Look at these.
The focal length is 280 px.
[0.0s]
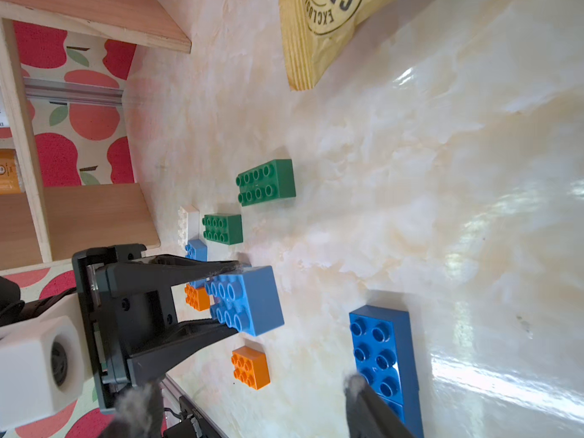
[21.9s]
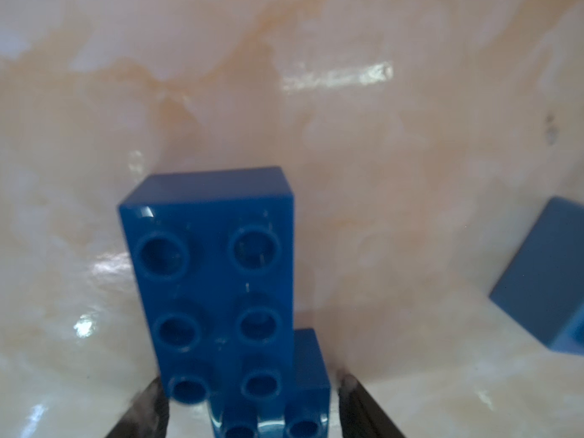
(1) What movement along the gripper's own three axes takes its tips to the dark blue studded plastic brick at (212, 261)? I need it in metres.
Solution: left by 0.008, up by 0.059 and back by 0.016
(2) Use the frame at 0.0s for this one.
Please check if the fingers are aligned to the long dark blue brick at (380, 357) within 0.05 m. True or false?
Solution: false
